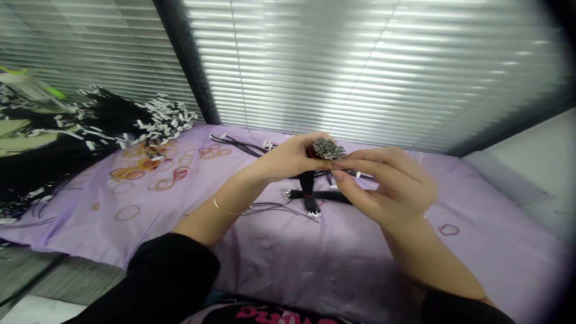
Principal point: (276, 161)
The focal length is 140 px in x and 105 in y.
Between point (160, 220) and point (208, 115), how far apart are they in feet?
1.739

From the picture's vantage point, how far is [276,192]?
38.1cm

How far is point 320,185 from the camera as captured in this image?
1.337 feet

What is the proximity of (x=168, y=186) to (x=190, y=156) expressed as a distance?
141 mm

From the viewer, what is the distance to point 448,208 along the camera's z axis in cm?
37.1

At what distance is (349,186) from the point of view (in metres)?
0.139

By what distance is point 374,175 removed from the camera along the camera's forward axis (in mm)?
127

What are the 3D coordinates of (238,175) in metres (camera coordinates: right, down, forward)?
(-0.049, 0.024, 0.183)

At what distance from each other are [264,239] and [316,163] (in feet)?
0.827

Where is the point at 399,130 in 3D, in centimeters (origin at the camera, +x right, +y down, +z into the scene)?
(46.7, -16.0, 54.0)

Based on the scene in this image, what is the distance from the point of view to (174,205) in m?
0.332

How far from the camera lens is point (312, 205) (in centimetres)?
33.7

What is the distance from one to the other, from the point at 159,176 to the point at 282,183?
1.146 ft

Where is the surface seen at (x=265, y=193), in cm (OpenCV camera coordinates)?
(-2.9, 11.3, 38.0)

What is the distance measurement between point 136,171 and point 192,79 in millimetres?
431

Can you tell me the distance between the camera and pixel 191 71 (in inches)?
18.23

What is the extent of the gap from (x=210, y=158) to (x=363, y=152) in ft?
1.487

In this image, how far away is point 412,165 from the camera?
0.125 m
